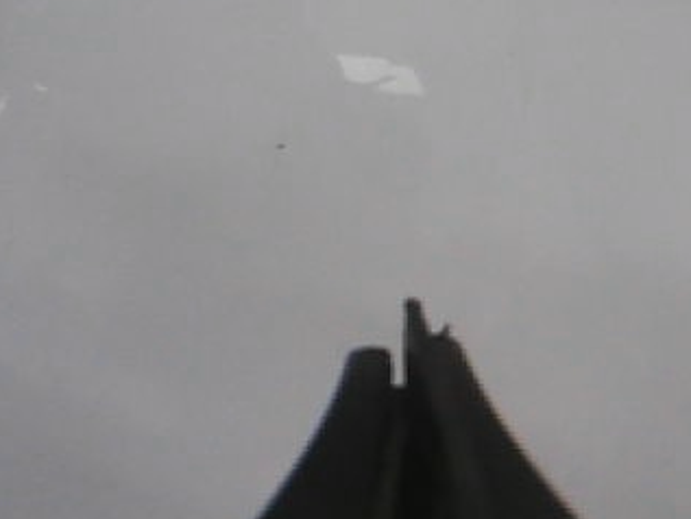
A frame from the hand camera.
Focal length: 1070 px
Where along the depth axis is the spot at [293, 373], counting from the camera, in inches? Maybe 19.3 in.
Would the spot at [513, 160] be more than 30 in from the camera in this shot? No
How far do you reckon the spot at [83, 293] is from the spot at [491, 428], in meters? About 0.480 m apart.
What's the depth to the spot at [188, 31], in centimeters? 51.6 cm from the camera.
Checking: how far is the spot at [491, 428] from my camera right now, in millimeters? About 93 mm from the camera.
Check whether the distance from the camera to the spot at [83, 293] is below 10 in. No
